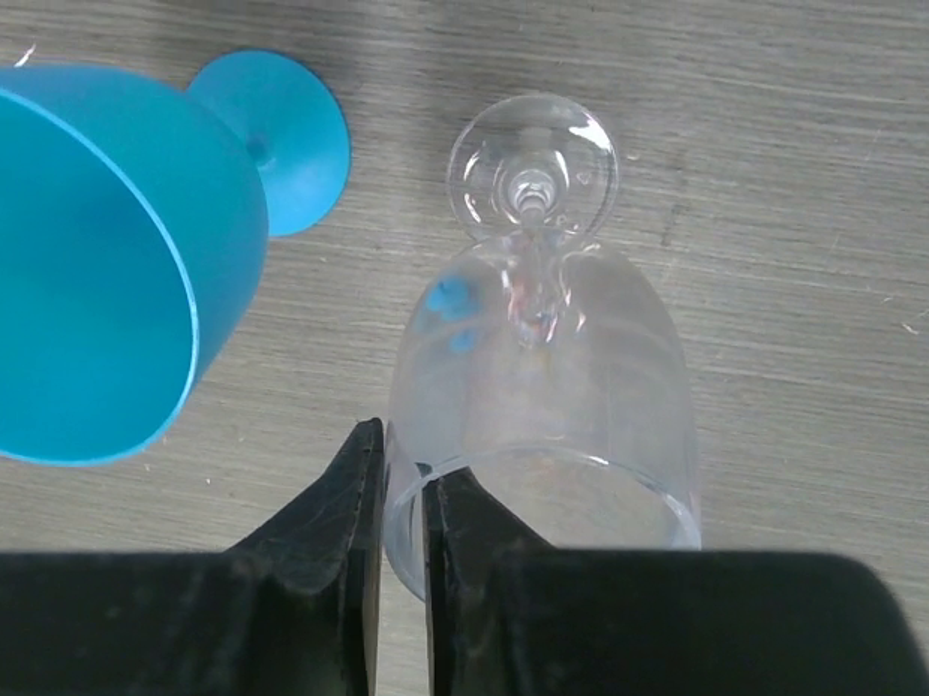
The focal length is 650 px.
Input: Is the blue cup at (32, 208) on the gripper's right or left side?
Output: left
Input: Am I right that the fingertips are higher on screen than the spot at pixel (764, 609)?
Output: yes
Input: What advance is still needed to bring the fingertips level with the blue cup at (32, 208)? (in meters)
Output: 0.063
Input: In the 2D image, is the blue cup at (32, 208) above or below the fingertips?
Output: above
